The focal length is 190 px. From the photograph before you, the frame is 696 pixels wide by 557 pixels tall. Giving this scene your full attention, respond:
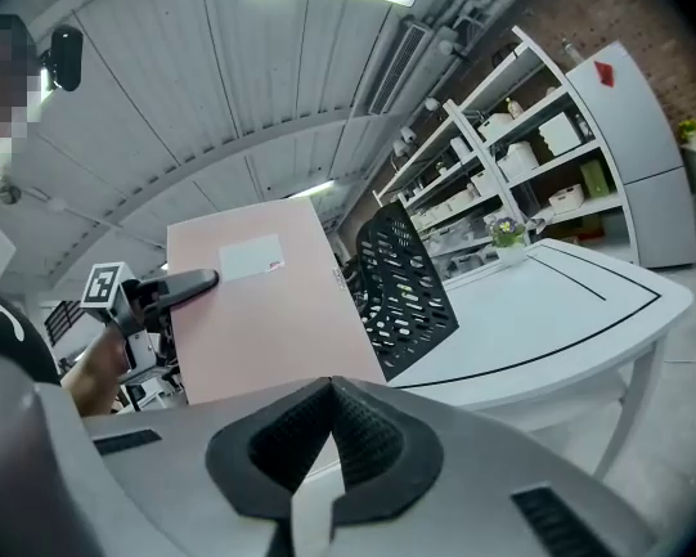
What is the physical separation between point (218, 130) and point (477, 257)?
3289mm

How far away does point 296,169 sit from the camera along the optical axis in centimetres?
312.3

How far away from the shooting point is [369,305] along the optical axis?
0.435m

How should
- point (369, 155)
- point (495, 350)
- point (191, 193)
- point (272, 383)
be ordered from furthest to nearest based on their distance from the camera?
point (369, 155) > point (191, 193) > point (495, 350) > point (272, 383)

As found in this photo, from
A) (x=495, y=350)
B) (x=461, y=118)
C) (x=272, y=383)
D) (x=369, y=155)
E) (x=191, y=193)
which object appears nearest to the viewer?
(x=272, y=383)

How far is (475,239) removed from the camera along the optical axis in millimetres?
2157

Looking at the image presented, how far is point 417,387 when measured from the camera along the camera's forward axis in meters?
0.312

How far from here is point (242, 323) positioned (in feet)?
0.704

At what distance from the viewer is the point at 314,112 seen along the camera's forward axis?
6.687ft

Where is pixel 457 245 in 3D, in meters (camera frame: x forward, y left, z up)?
(2.364, -1.428, 0.435)

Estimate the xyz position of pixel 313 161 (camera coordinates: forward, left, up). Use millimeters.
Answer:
(3145, 595, 2112)

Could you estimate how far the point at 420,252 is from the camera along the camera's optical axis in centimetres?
40.1

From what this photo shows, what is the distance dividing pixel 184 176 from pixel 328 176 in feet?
9.851

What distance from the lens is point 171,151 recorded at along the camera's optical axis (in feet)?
4.398

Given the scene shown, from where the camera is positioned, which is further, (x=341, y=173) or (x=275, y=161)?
(x=341, y=173)

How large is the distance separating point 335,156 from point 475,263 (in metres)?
2.979

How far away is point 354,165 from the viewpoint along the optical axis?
408.9 centimetres

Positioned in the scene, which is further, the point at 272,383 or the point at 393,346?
the point at 393,346

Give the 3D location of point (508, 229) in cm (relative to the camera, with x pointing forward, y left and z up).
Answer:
(47.8, -47.2, 14.2)

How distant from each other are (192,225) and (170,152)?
2.320 m

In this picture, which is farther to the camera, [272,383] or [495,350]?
[495,350]

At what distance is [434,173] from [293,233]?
11.116 ft

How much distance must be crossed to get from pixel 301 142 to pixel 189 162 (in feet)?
5.214
